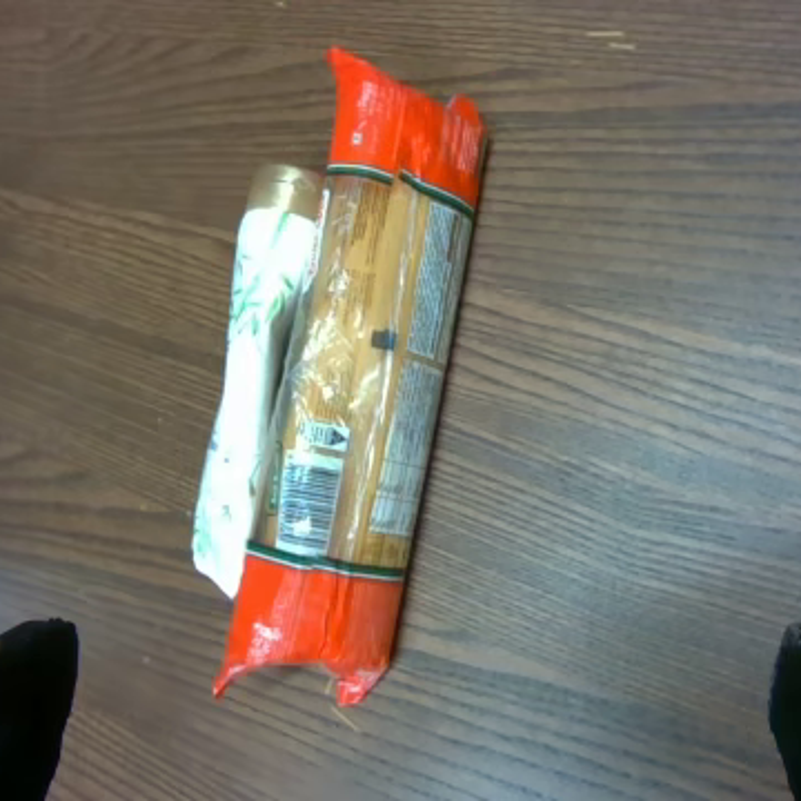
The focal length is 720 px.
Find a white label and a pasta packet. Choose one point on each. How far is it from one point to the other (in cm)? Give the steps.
White label: pixel (417, 401), depth ≈ 34.5 cm
Pasta packet: pixel (368, 354), depth ≈ 33.2 cm
Gap across the image ≈ 3.1 cm
Depth gap = 34.5 - 33.2 = 1.3 cm
Distance = √(gap across the image² + depth gap²) = √(3.1² + 1.3²) = 3.4 cm
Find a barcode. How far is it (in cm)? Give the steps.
Pixel: (308, 470)
Opposite edges: (298, 555), (315, 454)
Span in the image = √((315 - 298)² + (555 - 454)²) = 102 px
Actual span ≈ 4.5 cm
Distance from the camera = focal length · actual span / span in the image = 720 · 4.5 / 102 = 31.8 cm
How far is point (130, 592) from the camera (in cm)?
41.2
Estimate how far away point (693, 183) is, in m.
0.340
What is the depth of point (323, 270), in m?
0.343
